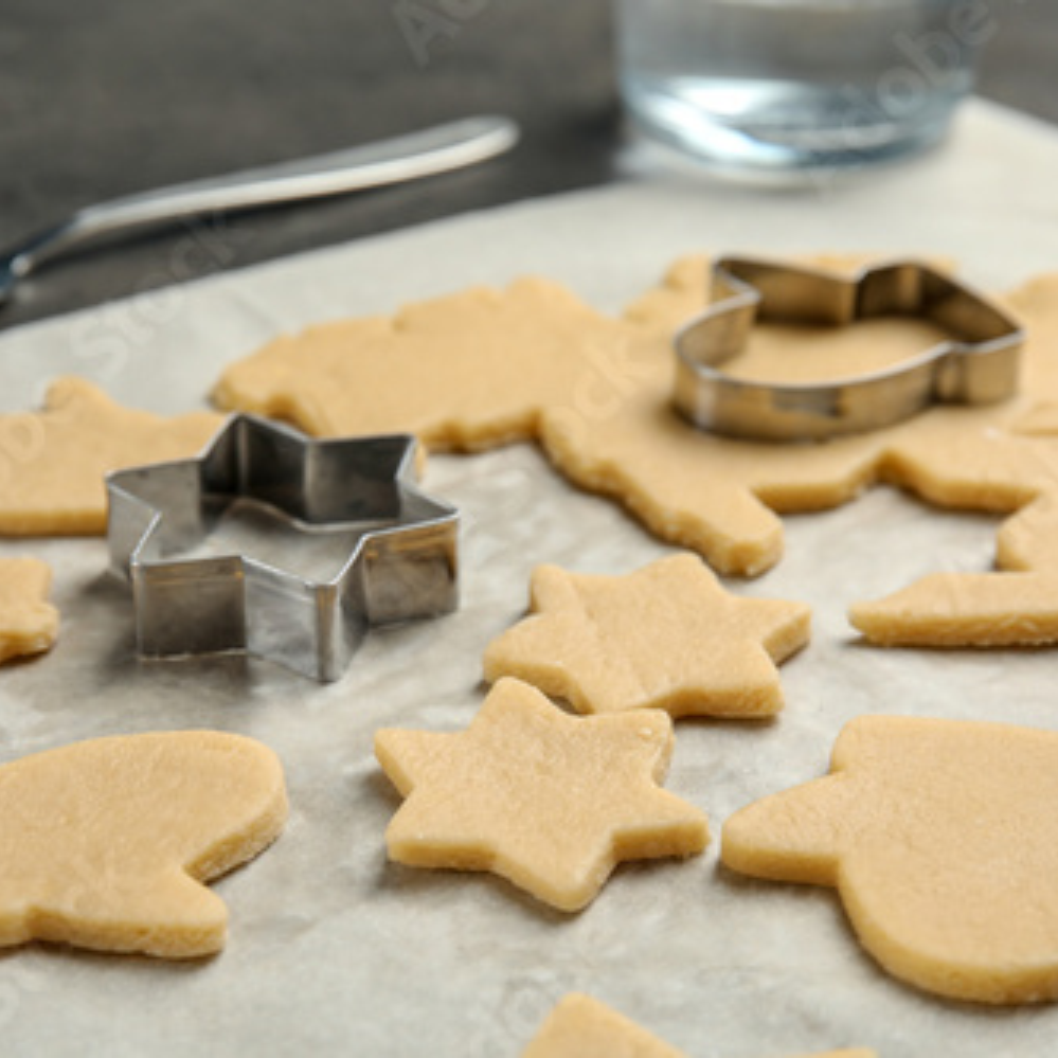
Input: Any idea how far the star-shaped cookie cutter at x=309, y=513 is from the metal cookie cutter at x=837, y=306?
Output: 11.9 centimetres
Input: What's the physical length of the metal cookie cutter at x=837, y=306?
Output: 6.1 centimetres
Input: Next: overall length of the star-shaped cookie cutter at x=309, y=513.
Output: 5.4 centimetres
